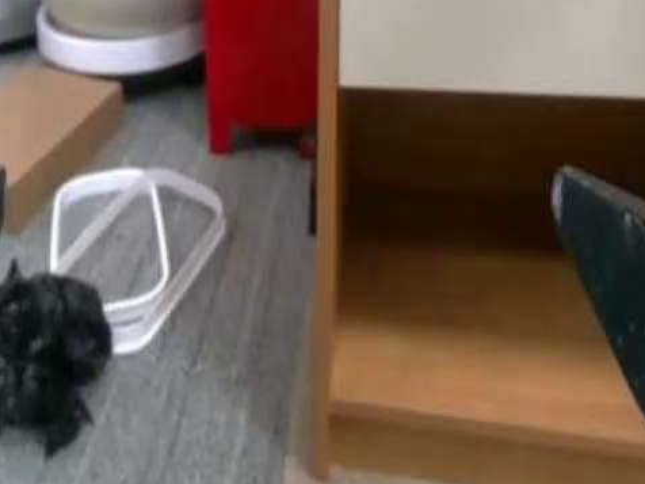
**Please report the distance between the lens and the surface at (301, 332). Measure in inches. Answer in JSON.**
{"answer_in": 27.8}

**Quick one: the surface at (427, 321) or the surface at (58, 25), which is farther out from the camera? Answer in JSON.**
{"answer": "surface at (58, 25)"}

**Camera-to-surface at (365, 49) range? Measure in inches. Answer in JSON.**
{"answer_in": 17.0}

